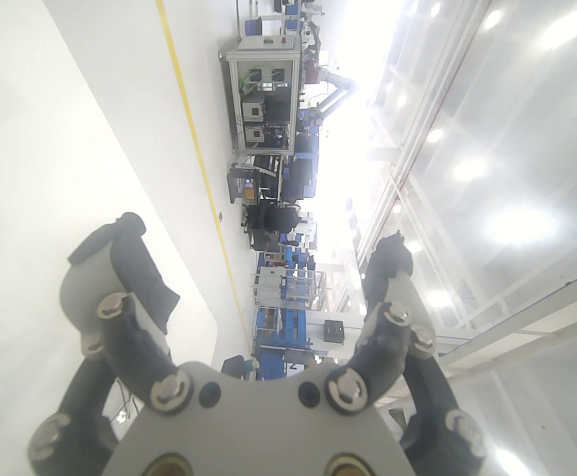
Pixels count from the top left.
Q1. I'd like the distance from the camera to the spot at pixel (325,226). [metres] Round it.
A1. 6.82 metres

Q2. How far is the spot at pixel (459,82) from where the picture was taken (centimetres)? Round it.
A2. 475 centimetres

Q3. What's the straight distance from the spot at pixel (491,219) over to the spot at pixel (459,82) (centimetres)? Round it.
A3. 281 centimetres

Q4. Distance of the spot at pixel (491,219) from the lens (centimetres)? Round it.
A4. 405 centimetres

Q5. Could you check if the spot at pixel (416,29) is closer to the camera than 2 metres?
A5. no

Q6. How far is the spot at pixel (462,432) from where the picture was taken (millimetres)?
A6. 72 millimetres

